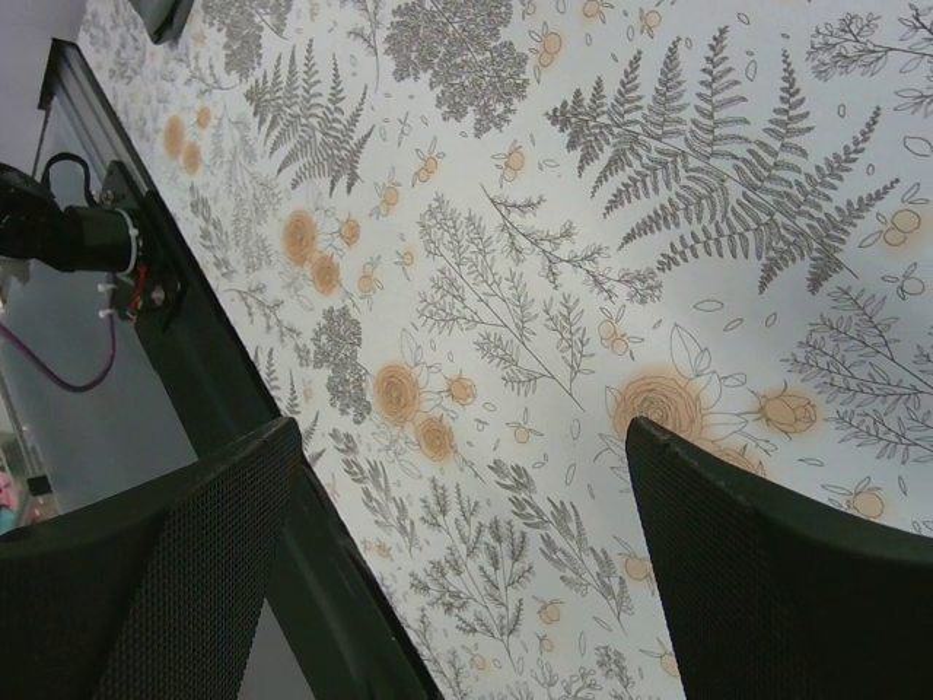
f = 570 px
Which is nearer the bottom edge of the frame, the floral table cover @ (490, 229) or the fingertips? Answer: The fingertips are closer to the bottom edge than the floral table cover @ (490, 229).
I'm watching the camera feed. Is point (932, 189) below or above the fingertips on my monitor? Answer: Point (932, 189) appears above the fingertips in the 2D image.
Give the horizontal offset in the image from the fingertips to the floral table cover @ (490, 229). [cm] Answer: To line the gripper up with the floral table cover @ (490, 229), it needs to move 1.4 cm right.
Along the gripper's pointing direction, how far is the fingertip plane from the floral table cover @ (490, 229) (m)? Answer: For the fingertips to be even with the floral table cover @ (490, 229), the arm must advance 0.181 m.
